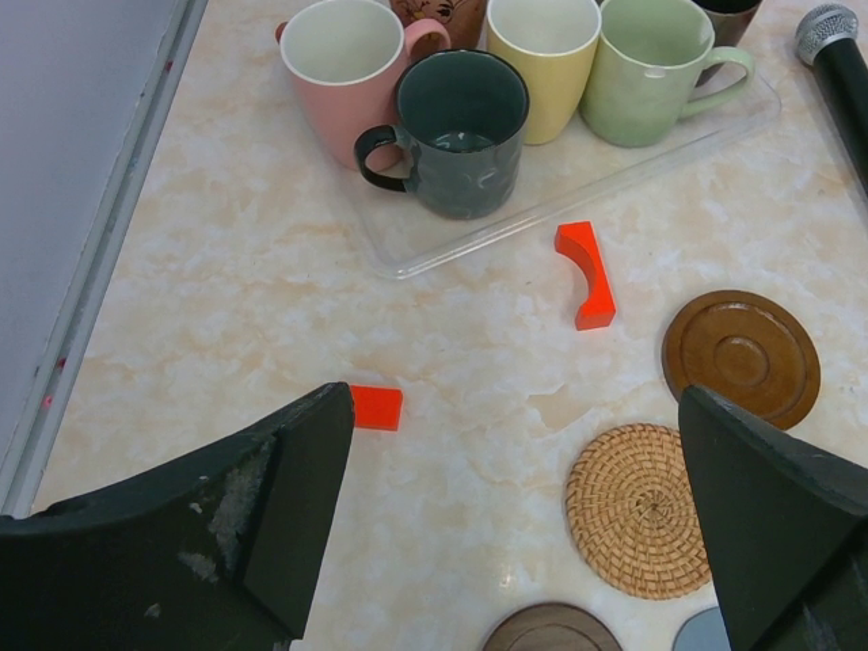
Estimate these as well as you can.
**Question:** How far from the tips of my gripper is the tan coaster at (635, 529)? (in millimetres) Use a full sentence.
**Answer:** From the fingertips, the distance to the tan coaster at (635, 529) comes to 252 mm.

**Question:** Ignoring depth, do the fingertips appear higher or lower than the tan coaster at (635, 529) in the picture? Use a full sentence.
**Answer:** The fingertips are higher in the picture.

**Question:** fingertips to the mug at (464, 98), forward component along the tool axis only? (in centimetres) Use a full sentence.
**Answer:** Counting only the direction the gripper points, the mug at (464, 98) is ahead of the jaw tips by 32.9 cm.

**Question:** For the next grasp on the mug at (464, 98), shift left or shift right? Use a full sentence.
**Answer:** Relative to my fingers, the mug at (464, 98) is on my left.

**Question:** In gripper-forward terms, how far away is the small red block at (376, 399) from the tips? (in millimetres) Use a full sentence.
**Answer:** Counting only the direction the gripper points, the small red block at (376, 399) is ahead of the jaw tips by 128 mm.

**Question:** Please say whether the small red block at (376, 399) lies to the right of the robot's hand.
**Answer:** no

